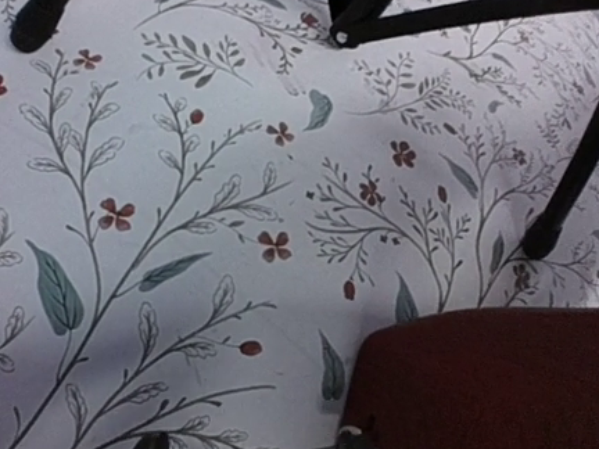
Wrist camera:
How far from the surface at (366, 376) is the surface at (423, 67) in cm? Answer: 19.7
Say whether the surface at (236, 126) sits closer to the lens than the surface at (366, 376) does. Answer: no
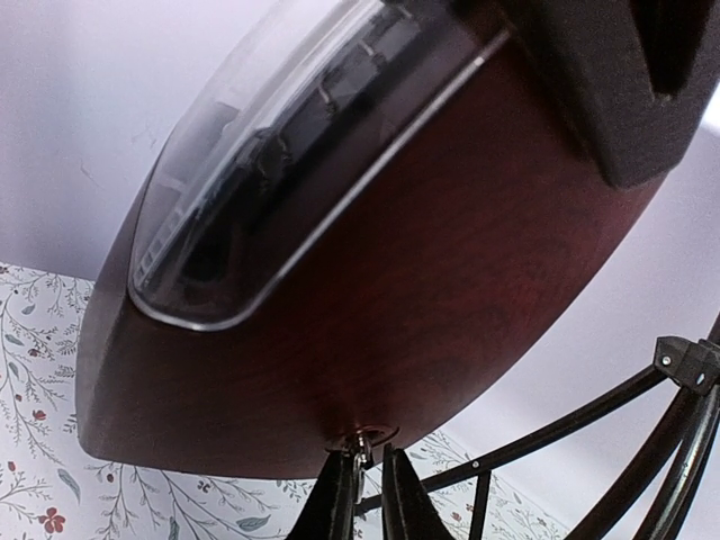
How far from the surface at (143, 491) is the surface at (179, 219) in cm? Answer: 29.0
Say whether the surface at (308, 392) sits closer to the lens than the surface at (179, 219) does. Answer: no
